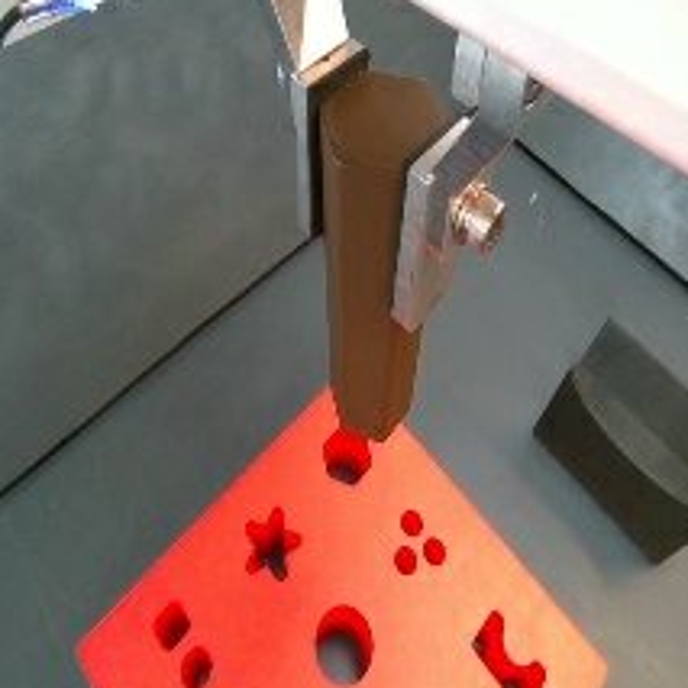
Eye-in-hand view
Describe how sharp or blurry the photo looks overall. The photo looks somewhat soft and low in resolution, though the main objects are still clear.
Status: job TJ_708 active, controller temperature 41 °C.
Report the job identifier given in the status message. TJ_708
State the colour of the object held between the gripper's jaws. The held object is brown.
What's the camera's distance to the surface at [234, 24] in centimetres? About 44.1 centimeters.
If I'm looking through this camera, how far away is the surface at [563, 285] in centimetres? About 51.9 centimeters.
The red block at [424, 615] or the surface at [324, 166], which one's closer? The surface at [324, 166].
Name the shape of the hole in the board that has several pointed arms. A star
